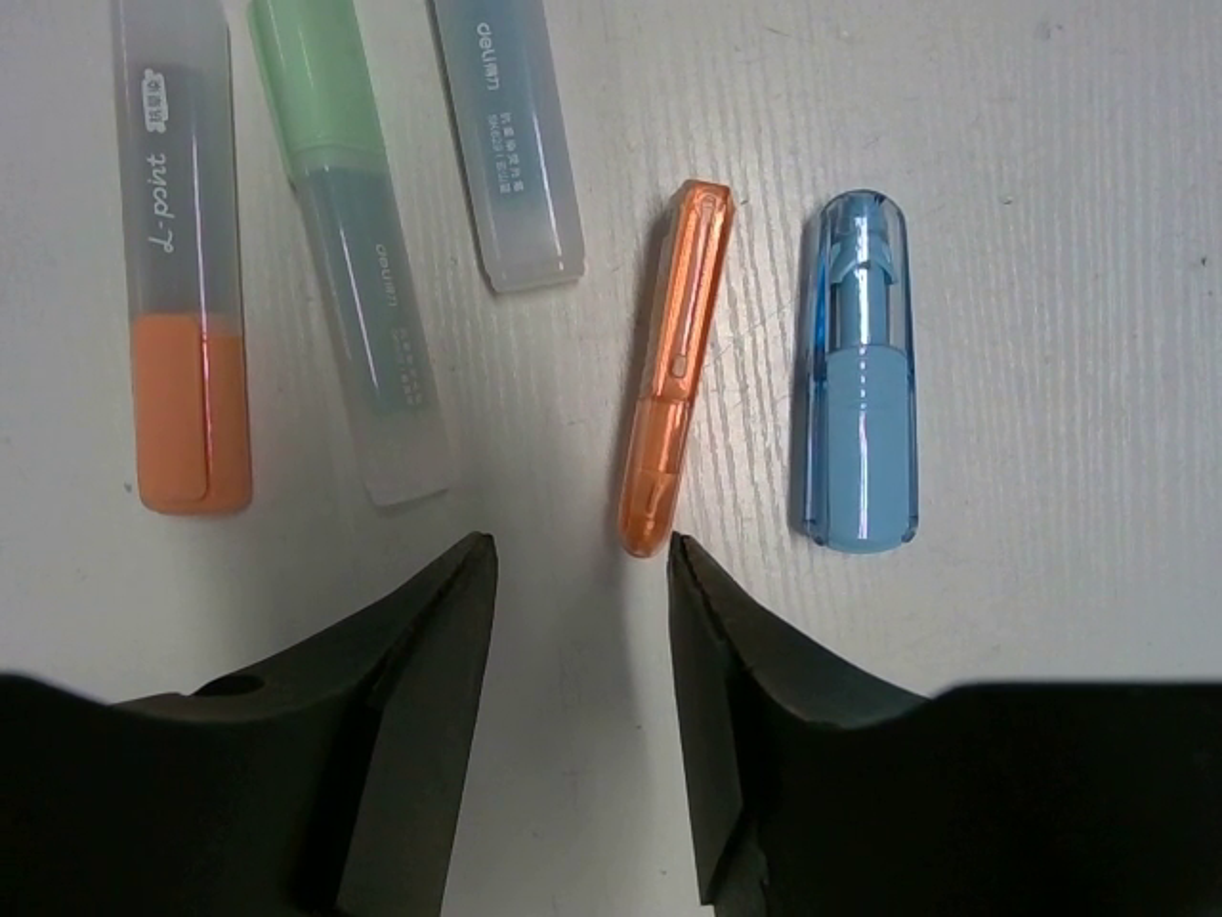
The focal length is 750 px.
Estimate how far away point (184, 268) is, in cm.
16.3
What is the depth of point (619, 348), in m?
0.18
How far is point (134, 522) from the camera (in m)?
0.18
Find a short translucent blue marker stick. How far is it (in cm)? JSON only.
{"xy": [860, 507], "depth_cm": 17.5}
